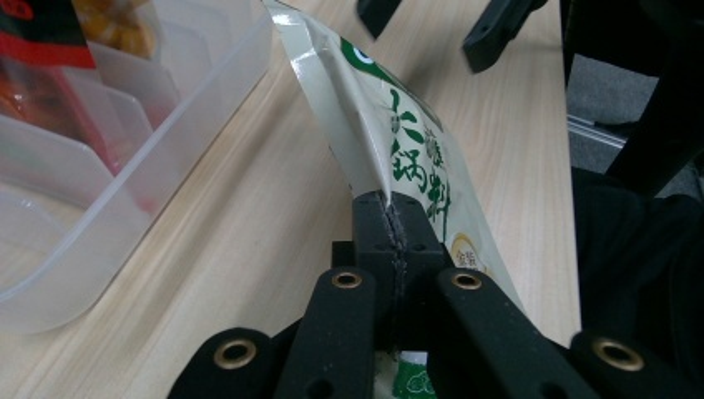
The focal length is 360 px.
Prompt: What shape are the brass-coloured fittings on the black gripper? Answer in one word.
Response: Round

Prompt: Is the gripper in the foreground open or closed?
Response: The gripper is closed on the packet.

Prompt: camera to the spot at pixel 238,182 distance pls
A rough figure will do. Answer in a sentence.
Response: It's 21 cm away.

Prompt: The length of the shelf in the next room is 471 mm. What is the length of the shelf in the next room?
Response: The shelf in the next room is 471 mm long.

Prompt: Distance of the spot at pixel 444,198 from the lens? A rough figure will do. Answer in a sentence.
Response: Its depth is about 15 cm.

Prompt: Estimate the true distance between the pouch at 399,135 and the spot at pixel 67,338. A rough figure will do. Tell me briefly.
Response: Just about 16 cm.

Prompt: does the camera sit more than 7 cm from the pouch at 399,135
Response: Yep.

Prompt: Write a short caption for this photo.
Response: Black gripper holding a food packet

